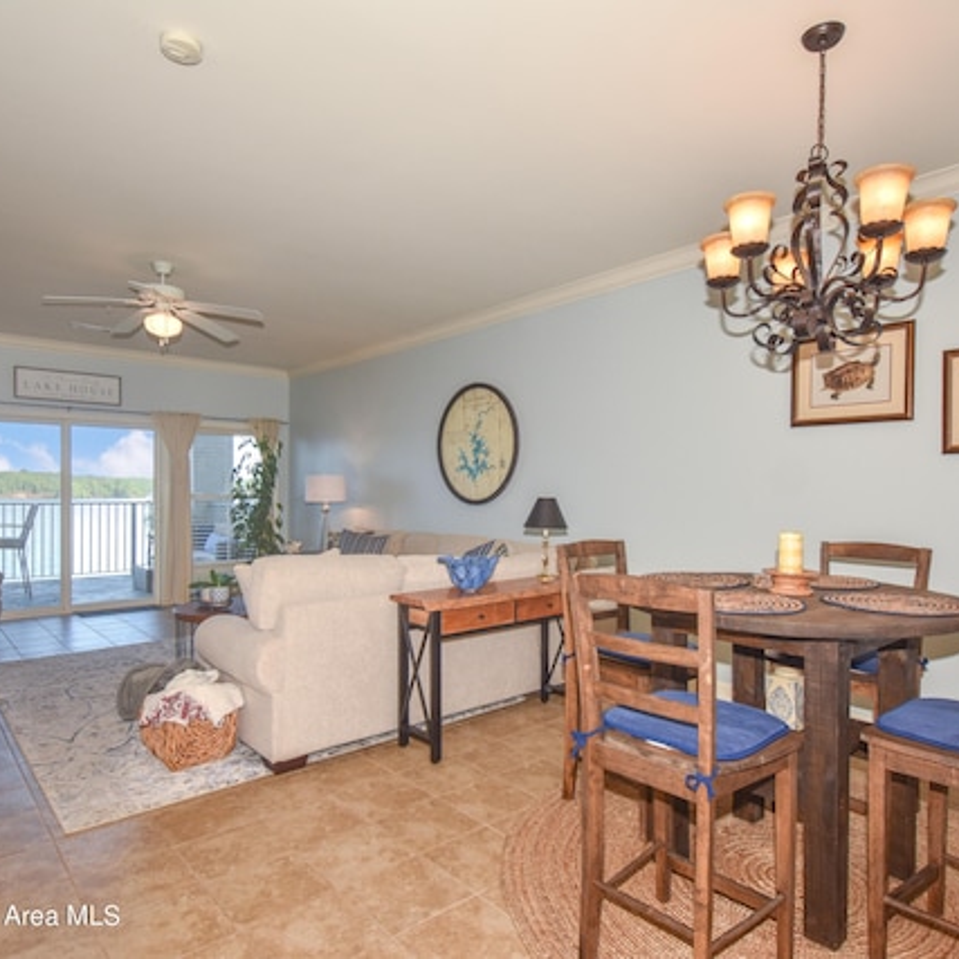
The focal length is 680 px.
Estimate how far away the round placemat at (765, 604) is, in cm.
209.0
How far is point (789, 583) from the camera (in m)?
2.402
